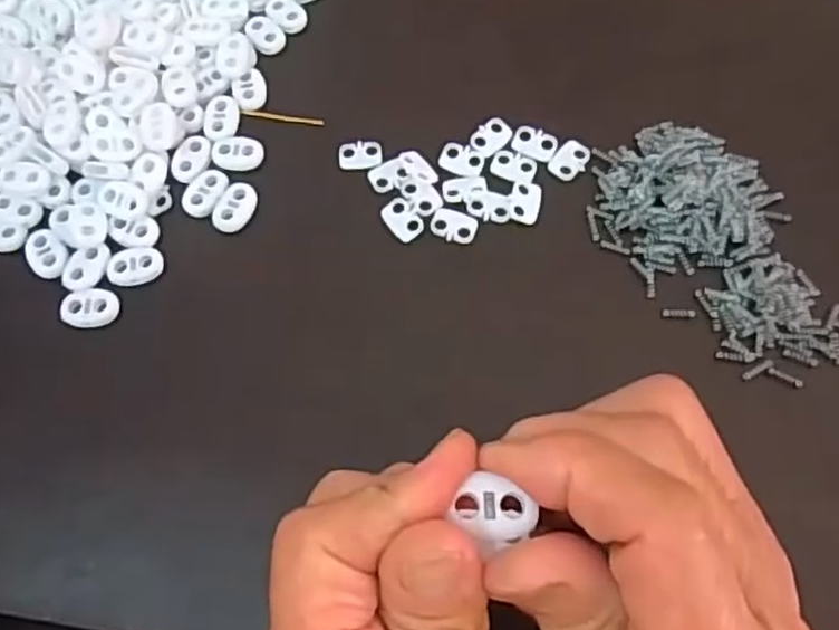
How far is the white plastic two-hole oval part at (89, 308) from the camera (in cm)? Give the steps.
Opposite edges: (59, 308), (120, 308)
Actual size ≈ 2.4 cm
Size in pixels = 120 - 59 = 61 px
Focal length ≈ 780 px
Distance = focal length * actual size / size in pixels = 780 * 2.4 / 61 = 30.7 cm
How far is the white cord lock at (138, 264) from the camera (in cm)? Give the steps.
Opposite edges: (106, 267), (164, 267)
Actual size ≈ 2.3 cm
Size in pixels = 164 - 106 = 58 px
Distance = focal length * actual size / size in pixels = 780 * 2.3 / 58 = 30.9 cm
